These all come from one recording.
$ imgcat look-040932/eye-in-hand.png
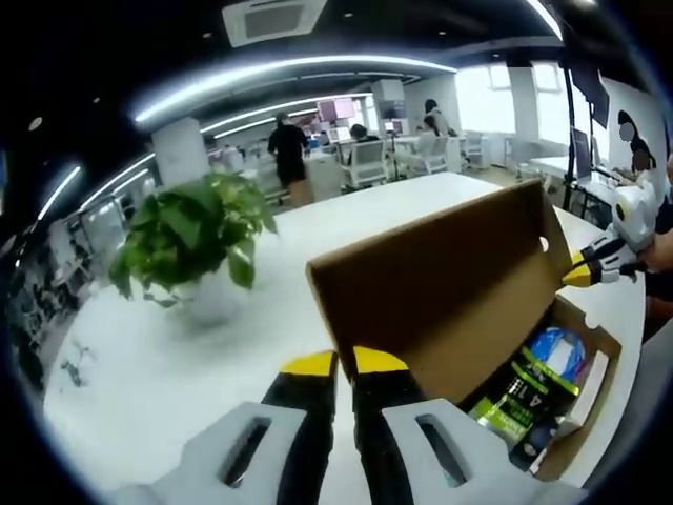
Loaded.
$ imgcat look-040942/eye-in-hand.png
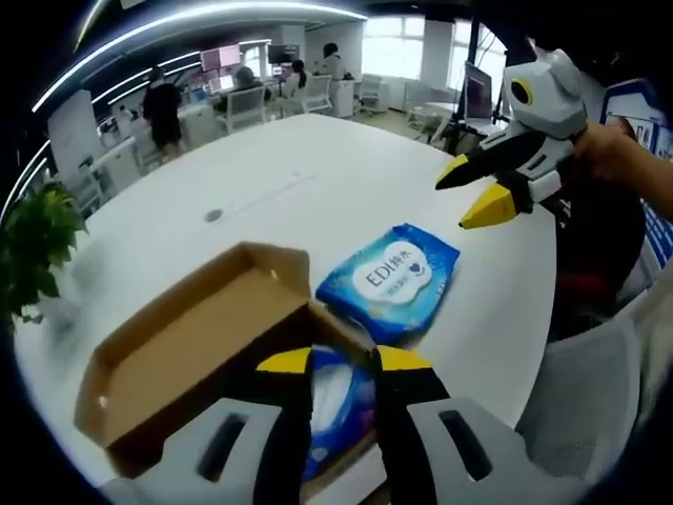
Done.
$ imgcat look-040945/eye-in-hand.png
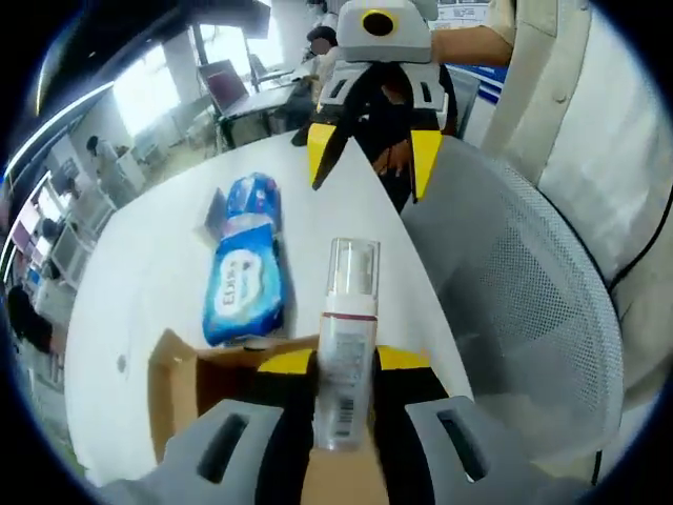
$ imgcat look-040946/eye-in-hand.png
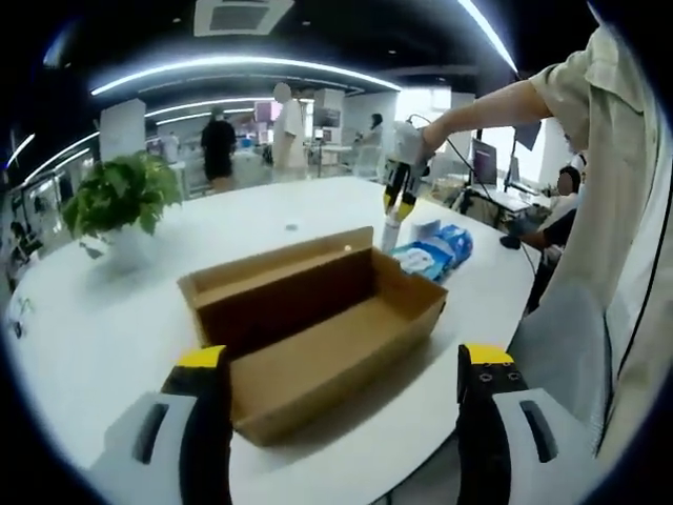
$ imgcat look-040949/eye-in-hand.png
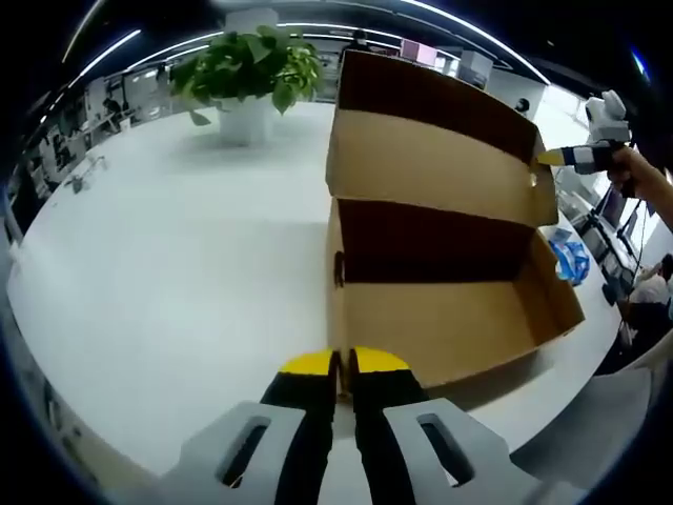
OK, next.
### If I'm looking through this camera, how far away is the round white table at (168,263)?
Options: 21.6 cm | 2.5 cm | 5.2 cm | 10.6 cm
21.6 cm

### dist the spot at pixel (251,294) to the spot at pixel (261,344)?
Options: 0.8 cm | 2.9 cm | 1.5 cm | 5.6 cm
5.6 cm

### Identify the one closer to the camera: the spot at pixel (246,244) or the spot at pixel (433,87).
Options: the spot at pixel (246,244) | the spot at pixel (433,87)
the spot at pixel (433,87)

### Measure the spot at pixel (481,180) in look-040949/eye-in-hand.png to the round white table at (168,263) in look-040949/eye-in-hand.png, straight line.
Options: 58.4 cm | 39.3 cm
39.3 cm

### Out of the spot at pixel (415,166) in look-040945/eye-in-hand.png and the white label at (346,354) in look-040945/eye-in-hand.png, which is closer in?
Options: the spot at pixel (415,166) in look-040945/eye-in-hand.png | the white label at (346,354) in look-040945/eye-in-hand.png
the white label at (346,354) in look-040945/eye-in-hand.png

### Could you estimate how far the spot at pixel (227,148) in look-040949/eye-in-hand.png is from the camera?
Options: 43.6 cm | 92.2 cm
43.6 cm

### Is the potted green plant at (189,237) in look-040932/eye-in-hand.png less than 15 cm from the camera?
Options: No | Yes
No

